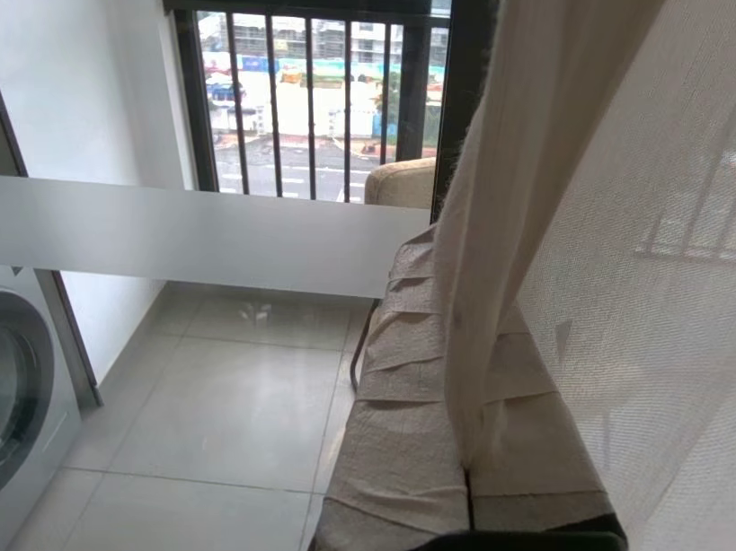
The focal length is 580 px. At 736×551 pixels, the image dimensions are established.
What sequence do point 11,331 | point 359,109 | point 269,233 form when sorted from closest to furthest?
point 269,233, point 11,331, point 359,109

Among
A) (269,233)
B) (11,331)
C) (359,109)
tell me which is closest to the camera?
(269,233)

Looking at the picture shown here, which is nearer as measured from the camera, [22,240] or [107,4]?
[22,240]

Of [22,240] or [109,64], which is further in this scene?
[109,64]

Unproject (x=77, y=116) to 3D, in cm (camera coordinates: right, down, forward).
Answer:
(-76.6, -42.2, 157.6)

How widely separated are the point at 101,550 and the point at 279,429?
0.542 m

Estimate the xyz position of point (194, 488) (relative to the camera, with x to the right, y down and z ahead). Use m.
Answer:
(-0.468, 0.586, 1.602)

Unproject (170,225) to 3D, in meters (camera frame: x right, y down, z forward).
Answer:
(-0.128, -0.032, 0.385)

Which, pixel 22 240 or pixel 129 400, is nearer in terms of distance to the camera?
pixel 22 240

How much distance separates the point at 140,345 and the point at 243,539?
0.816 metres

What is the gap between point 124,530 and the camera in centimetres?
150.8

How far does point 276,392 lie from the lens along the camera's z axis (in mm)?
1871

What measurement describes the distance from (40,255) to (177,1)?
1.583 metres

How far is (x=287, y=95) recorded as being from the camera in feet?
6.146

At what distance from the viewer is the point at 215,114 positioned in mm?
1945

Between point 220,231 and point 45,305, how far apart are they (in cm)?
128.9

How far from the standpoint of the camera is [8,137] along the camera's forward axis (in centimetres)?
133.7

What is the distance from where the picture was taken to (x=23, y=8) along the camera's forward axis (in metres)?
1.327

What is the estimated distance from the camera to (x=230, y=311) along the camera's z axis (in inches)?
84.95

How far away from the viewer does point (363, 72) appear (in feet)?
5.892

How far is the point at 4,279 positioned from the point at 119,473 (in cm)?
64.2

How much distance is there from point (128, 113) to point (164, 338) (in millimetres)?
755

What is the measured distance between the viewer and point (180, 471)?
1646 millimetres
